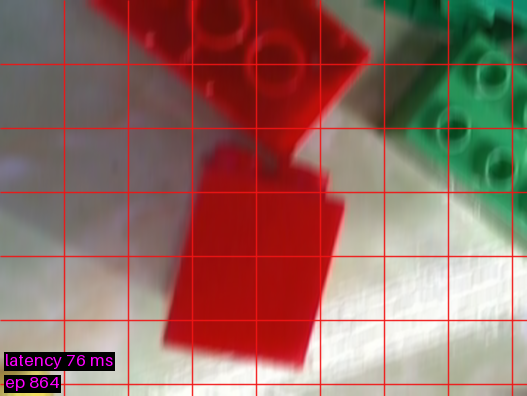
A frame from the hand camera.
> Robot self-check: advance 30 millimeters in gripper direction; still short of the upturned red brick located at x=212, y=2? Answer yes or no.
yes
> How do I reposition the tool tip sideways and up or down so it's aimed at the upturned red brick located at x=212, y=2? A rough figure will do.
18 millimeters to the left and 44 millimeters up
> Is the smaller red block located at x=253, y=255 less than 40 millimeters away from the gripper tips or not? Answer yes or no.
yes
